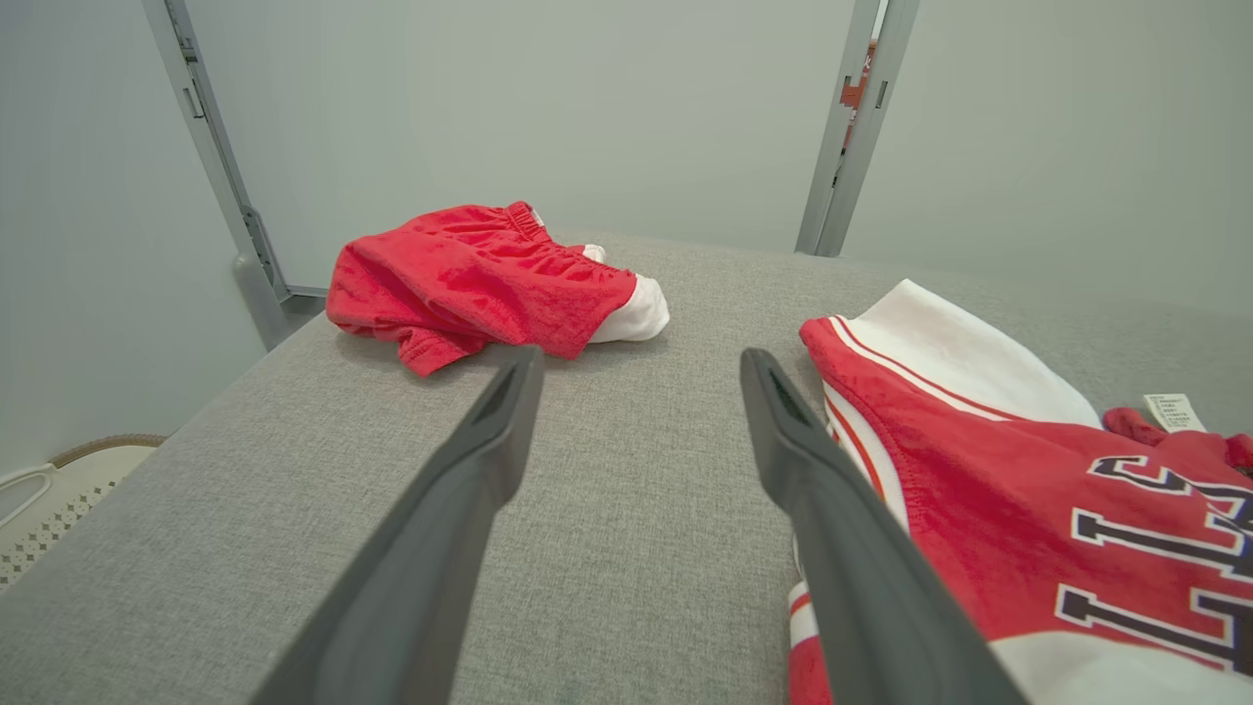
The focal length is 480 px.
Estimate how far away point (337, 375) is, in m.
0.286
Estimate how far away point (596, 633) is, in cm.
17.5
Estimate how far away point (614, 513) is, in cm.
21.1
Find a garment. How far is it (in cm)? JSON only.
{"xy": [458, 282], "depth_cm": 27.6}
